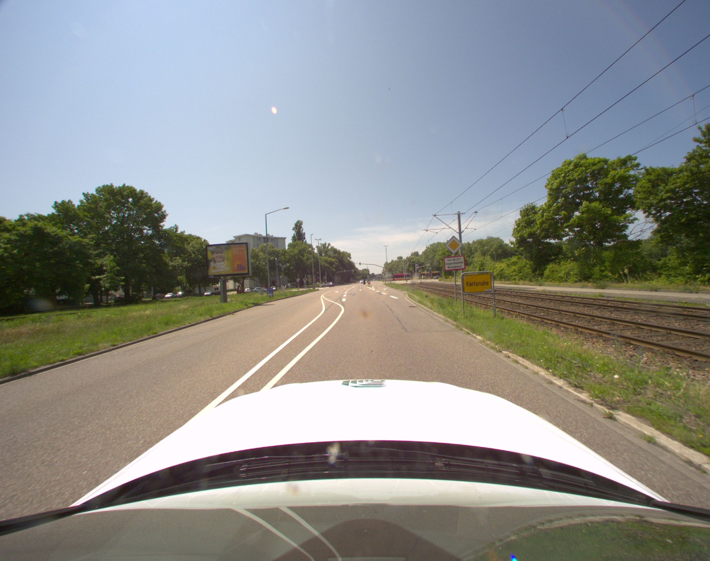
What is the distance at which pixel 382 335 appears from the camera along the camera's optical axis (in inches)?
283

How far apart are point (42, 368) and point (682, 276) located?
1109 inches

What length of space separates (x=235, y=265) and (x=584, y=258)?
30.1 meters

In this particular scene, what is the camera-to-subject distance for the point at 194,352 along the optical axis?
618 centimetres

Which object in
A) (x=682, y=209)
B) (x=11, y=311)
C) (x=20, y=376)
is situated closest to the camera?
(x=20, y=376)

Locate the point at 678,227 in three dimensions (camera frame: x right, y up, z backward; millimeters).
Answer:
(18729, 3009, -15646)

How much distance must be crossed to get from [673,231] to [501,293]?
9.95 meters

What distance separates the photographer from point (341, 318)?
1064cm

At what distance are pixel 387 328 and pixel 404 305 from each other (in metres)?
7.06

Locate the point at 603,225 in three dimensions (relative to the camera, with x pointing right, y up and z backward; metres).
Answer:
(19.09, 4.11, -20.87)

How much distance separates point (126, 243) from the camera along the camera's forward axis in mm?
42301

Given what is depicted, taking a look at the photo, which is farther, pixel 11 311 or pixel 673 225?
pixel 11 311

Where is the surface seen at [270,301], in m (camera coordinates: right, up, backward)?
(-8.96, -2.19, -26.59)

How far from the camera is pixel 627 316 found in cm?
841

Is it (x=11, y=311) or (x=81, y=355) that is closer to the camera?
(x=81, y=355)

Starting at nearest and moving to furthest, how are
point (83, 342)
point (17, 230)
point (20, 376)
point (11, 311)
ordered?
1. point (20, 376)
2. point (83, 342)
3. point (17, 230)
4. point (11, 311)

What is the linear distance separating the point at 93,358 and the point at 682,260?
27490 millimetres

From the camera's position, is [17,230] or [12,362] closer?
[12,362]

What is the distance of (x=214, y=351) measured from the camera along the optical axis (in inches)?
246

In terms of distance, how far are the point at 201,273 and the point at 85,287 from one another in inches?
1216

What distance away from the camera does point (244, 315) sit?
48.0ft

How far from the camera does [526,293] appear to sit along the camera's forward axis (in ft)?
60.3

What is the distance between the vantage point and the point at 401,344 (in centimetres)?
614
